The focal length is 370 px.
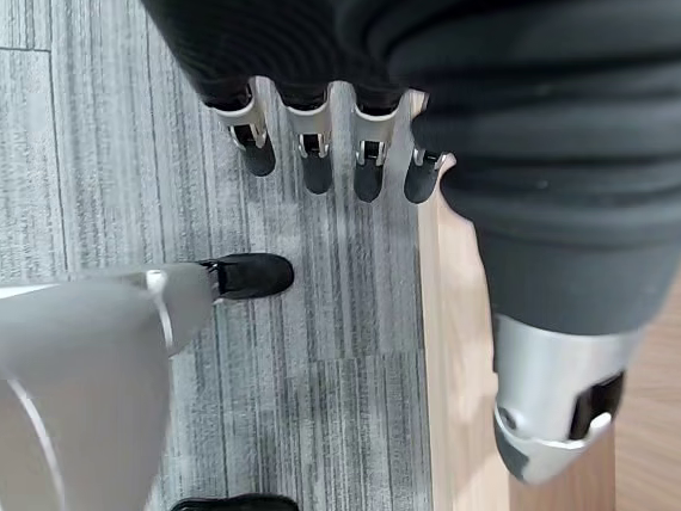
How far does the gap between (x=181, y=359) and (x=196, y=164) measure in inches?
11.14

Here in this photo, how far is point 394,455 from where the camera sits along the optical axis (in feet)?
2.004

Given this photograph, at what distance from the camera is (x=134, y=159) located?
0.532 metres

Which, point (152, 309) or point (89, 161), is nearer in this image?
point (152, 309)

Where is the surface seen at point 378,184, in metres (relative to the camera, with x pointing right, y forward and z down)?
(0.019, 0.191, -0.035)

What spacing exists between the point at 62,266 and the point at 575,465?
2.809ft

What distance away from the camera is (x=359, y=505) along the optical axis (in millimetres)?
585

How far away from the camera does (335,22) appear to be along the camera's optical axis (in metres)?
0.065

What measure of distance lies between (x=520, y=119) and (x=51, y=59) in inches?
25.97

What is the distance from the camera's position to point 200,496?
51.8cm

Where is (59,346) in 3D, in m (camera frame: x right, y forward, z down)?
(-0.101, 0.133, 0.033)

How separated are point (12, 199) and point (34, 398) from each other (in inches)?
20.18

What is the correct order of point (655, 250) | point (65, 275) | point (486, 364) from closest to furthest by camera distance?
point (655, 250) < point (65, 275) < point (486, 364)

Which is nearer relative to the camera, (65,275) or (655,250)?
(655,250)

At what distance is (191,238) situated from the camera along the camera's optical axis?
0.545 metres

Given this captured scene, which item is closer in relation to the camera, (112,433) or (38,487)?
(38,487)

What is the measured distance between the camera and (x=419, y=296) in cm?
64.4

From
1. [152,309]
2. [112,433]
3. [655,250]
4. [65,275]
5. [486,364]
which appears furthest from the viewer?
[486,364]

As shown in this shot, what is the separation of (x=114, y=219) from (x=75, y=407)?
459 mm

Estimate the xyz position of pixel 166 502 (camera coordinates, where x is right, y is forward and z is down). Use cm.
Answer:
(-24.5, 50.5, 34.9)

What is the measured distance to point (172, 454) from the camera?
20.21 inches

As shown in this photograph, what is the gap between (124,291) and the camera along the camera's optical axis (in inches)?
8.65

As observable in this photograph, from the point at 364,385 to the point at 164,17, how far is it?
1.956 feet
